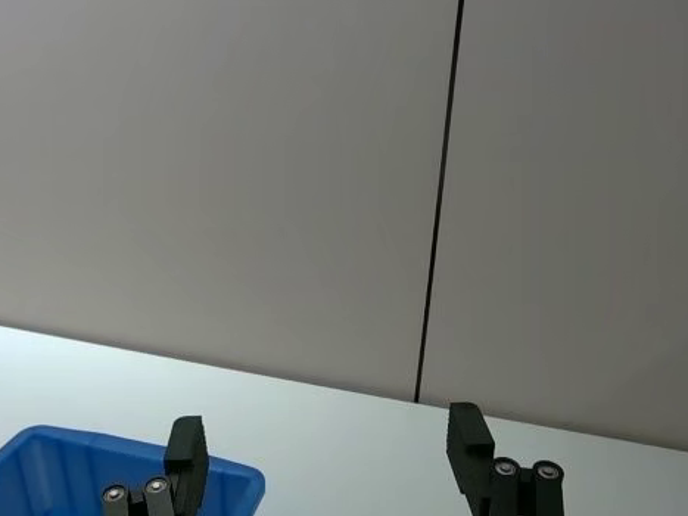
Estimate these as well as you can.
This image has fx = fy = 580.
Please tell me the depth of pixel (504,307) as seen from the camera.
Roughly 52.2 centimeters

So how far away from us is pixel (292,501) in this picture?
Roughly 43.4 centimeters

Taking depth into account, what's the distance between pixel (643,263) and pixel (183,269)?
Roughly 41.7 centimeters

